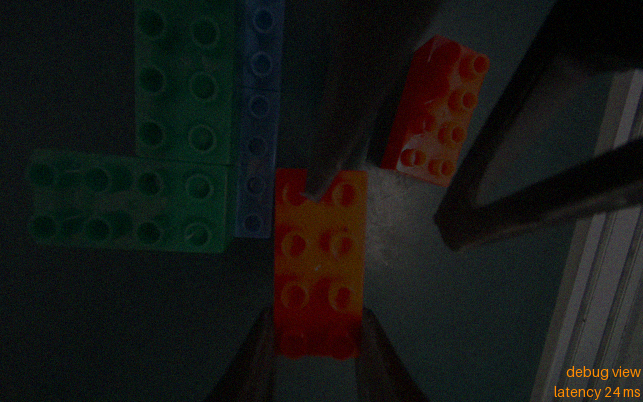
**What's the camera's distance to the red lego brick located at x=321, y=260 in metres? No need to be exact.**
0.08 m.

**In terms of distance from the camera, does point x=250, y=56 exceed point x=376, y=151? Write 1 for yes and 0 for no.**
0

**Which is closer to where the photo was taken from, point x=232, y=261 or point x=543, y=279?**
Point x=232, y=261.

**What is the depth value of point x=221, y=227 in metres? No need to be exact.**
0.09 m.

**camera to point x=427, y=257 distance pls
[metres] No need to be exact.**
0.14 m.

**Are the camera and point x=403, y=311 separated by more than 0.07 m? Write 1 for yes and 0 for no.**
1

